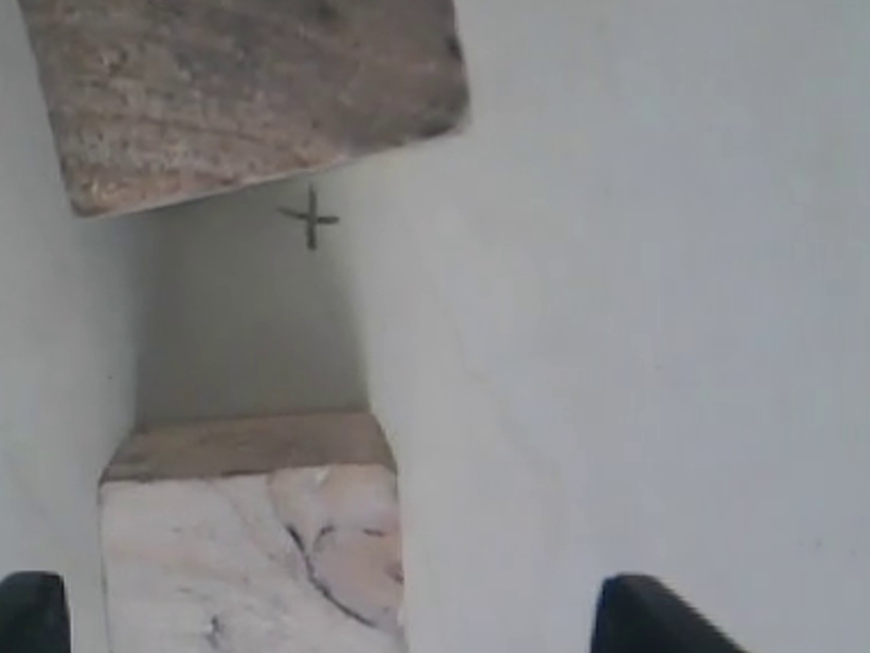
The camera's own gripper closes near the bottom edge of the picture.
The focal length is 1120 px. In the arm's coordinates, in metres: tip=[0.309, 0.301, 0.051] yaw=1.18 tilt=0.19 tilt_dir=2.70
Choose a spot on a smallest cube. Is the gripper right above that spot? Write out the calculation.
Smallest cube: at (252, 530)
Spot straight below the gripper: (318, 558)
Error right in the image ≈ -0.008 m
Error up in the image ≈ 0.004 m
Image right, in the arm's axes = (cos(yaw), sin(yaw)) = (cos(1.18), sin(1.18)) = (0.381, 0.925)
Image up, in the arm's axes = (-sin(yaw), cos(yaw)) = (-0.925, 0.381)
Move = error right × image right + error up × image up = -0.008 × (0.381, 0.925) + 0.004 × (-0.925, 0.381) = (-0.007, -0.006) m
Target = tip + move = (0.309, 0.301) + (-0.007, -0.006) = (0.302, 0.295) m
Length of the move = √((-0.007)² + (-0.006)²) = 0.009 m
Lined up (within 0.02 m)? 0.009 < 0.02, so yes
